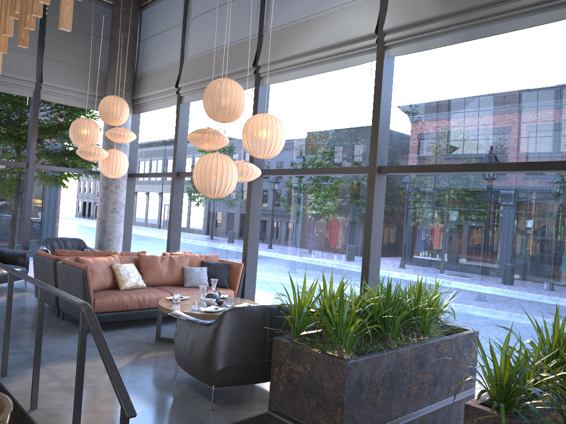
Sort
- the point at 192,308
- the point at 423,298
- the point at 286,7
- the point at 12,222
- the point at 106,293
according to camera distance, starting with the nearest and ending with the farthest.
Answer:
1. the point at 423,298
2. the point at 192,308
3. the point at 106,293
4. the point at 286,7
5. the point at 12,222

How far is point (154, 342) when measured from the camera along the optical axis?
517cm

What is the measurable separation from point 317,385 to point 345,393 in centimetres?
24

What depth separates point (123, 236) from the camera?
9.60m

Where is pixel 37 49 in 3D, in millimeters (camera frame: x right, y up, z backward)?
(-4347, 2870, -8673)

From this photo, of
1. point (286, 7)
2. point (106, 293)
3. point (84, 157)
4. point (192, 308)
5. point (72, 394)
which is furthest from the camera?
point (84, 157)

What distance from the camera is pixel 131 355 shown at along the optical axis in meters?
4.68

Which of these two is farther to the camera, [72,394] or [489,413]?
[72,394]

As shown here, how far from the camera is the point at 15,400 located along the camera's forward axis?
3478mm

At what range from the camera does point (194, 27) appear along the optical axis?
8.12 meters

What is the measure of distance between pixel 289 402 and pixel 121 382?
1.39 m

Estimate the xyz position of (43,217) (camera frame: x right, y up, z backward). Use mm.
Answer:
(-8248, -200, -16872)

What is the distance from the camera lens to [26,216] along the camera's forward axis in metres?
8.66

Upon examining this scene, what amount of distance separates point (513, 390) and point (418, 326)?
1562 millimetres

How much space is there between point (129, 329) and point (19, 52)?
5719 millimetres

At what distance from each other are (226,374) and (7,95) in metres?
8.22

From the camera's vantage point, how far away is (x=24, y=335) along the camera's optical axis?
5088mm

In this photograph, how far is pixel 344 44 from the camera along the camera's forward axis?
567 centimetres

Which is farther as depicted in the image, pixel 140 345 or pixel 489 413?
pixel 140 345

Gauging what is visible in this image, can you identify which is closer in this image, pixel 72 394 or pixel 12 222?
pixel 72 394

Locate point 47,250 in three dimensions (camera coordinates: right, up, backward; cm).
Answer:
(-393, -65, -818)

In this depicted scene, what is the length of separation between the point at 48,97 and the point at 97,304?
16.9 ft

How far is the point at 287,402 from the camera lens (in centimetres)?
345
